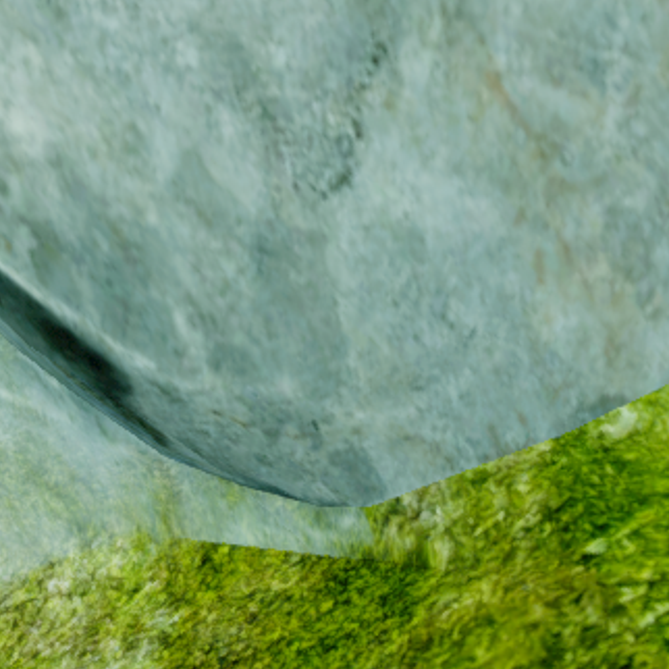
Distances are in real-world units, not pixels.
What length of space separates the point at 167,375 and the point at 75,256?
0.18 m

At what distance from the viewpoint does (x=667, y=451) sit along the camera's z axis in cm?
84

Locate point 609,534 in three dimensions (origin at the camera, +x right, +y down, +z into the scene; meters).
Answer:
(0.32, 0.24, 0.78)

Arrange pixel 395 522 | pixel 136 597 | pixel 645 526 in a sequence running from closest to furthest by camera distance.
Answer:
pixel 645 526 < pixel 395 522 < pixel 136 597

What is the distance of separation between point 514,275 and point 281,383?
313mm

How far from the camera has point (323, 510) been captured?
99cm

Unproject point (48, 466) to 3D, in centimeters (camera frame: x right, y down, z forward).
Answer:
(-52, 24, 117)

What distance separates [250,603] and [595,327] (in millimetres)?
610

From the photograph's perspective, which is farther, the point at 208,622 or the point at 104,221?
the point at 208,622

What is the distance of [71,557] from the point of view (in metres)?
1.12

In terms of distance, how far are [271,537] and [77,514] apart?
0.39 metres

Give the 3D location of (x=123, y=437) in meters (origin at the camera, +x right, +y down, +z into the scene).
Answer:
(-0.37, 0.18, 1.12)

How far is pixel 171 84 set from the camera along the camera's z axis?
0.80 m

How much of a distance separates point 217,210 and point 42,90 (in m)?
0.25

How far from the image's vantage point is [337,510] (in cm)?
97

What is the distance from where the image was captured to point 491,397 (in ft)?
2.89

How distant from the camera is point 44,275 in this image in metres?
0.84

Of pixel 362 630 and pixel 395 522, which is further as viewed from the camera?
pixel 395 522

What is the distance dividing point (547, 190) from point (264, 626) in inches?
26.5

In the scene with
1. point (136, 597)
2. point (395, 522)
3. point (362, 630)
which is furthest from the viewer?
point (136, 597)

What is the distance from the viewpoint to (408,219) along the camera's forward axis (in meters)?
0.82

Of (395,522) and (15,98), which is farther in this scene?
(395,522)

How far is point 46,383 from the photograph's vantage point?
116 cm
